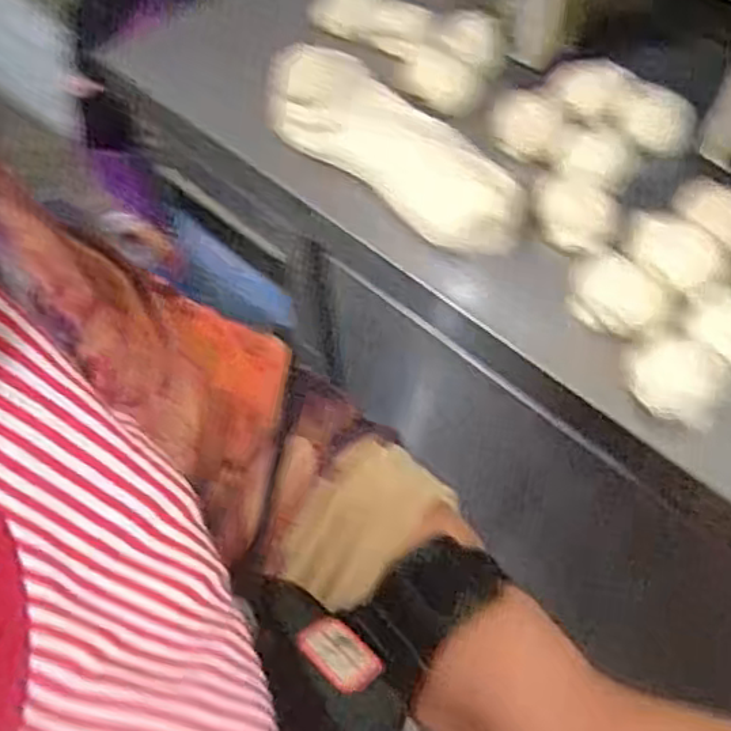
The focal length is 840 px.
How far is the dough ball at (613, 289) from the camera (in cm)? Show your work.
Endpoints: (575, 264), (664, 321)
Real size ≈ 8.7 cm
Size in pixels = sqrt((664 - 575)^2 + (321 - 264)^2) = 106 px
Distance from the camera = focal length * real size / size in pixels = 840 * 8.7 / 106 = 68.9 cm
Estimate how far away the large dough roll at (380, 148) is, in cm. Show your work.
Endpoints: (271, 65), (518, 238)
Real size ≈ 27.4 cm
Size in pixels = sqrt((518 - 271)^2 + (238 - 65)^2) = 302 px
Distance from the camera = focal length * real size / size in pixels = 840 * 27.4 / 302 = 76.2 cm
